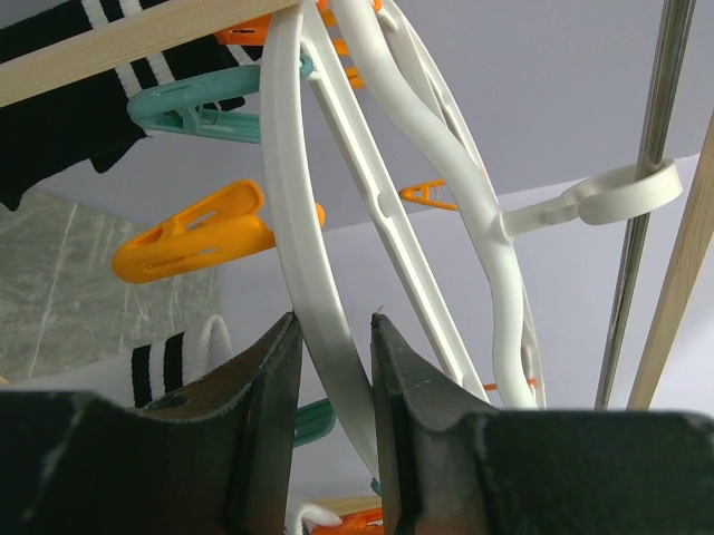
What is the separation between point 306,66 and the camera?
0.160m

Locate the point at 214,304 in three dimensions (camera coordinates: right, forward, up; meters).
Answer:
(-0.269, 0.835, -0.066)

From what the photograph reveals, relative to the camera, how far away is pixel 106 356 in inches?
22.29

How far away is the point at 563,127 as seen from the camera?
61.4 centimetres

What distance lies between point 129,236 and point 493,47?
55.3cm

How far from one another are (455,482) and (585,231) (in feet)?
2.607

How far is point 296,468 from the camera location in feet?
2.631

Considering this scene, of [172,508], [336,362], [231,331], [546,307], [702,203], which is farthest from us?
[231,331]

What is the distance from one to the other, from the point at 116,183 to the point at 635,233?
56.3cm

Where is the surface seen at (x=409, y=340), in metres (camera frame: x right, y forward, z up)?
(0.097, 0.780, -0.125)

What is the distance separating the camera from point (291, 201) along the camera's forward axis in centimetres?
13.3

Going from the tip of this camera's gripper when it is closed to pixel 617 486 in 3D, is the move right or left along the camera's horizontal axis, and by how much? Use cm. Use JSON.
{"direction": "right", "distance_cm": 2.4}

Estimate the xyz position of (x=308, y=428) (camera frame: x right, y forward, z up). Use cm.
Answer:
(-1.6, 14.8, -5.4)

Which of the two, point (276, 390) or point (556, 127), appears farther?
point (556, 127)

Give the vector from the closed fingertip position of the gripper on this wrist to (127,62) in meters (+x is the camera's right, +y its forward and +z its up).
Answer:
(-0.085, 0.024, 0.101)

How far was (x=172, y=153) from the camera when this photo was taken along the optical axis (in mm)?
522

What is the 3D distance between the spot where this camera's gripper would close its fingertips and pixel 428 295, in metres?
0.065

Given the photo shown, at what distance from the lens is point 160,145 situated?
503mm

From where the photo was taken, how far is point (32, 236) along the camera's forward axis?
1.621 ft

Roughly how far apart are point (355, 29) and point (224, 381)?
143 millimetres

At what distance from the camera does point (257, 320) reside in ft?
2.814

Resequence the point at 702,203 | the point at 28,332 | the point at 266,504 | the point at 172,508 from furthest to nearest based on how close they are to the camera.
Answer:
the point at 28,332 → the point at 702,203 → the point at 266,504 → the point at 172,508

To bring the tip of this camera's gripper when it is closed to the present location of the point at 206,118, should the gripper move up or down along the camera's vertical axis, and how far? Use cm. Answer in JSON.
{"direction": "up", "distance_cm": 7.9}

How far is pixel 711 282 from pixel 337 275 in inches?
24.16

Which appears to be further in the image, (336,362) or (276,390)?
(336,362)

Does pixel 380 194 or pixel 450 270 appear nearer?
pixel 380 194

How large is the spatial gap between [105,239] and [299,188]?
0.570 metres
